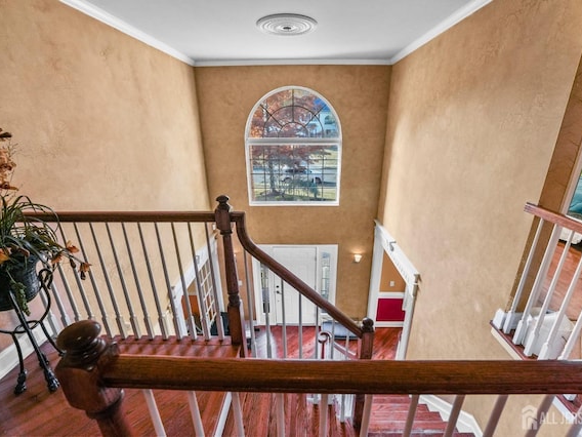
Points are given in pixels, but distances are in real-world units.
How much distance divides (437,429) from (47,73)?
3705mm

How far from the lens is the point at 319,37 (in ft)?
10.1

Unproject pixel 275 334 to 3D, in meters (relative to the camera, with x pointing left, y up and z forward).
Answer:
(0.31, -2.37, 5.64)

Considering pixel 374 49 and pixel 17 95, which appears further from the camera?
pixel 374 49

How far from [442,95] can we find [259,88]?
281 centimetres

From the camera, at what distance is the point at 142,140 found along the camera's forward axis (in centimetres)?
295

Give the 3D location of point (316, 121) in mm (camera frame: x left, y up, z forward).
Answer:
(-440, 1640, 4653)

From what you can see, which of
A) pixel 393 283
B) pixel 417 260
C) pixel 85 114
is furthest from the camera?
pixel 393 283

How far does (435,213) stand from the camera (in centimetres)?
276

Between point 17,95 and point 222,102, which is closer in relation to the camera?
point 17,95

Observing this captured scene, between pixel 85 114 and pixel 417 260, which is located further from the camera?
pixel 417 260

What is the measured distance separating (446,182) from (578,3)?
1.45 m

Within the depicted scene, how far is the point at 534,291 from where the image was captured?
159cm

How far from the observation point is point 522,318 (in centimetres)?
164

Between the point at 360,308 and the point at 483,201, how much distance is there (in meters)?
4.17

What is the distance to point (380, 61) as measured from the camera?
4100mm

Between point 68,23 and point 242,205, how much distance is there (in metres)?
3.37

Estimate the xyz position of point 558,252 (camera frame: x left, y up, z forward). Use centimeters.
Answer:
(-269, -34, 265)

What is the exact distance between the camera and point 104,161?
2.39m

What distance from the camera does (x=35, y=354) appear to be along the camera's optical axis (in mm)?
1743

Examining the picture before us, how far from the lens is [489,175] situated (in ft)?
6.41

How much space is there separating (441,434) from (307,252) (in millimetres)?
3757

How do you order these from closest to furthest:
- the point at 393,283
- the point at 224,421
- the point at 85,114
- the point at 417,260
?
1. the point at 224,421
2. the point at 85,114
3. the point at 417,260
4. the point at 393,283
